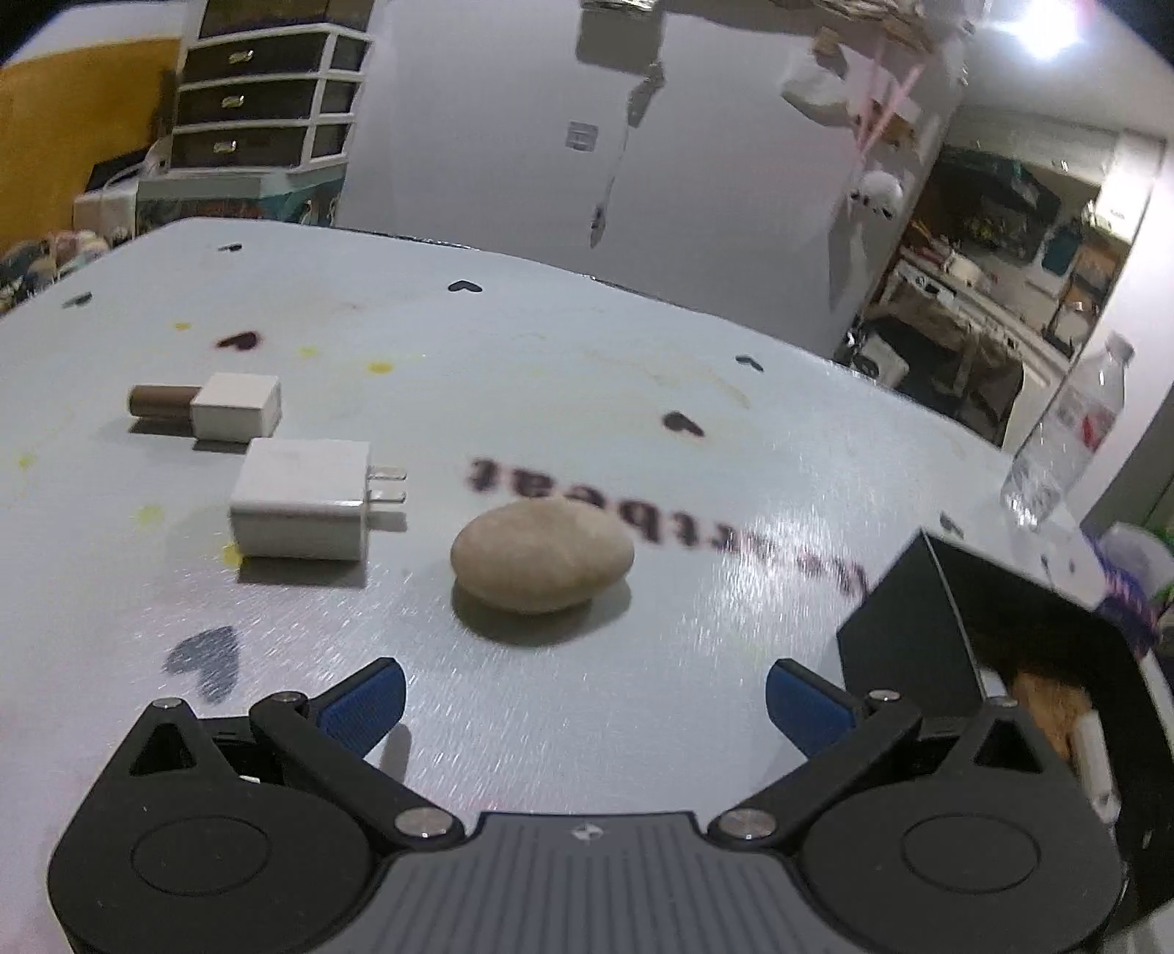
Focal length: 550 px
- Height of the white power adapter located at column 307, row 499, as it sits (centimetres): 2.8
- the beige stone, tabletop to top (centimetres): 2.9
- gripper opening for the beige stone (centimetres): 4.2
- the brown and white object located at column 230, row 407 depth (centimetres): 20.3
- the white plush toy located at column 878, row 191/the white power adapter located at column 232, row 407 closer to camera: white power adapter
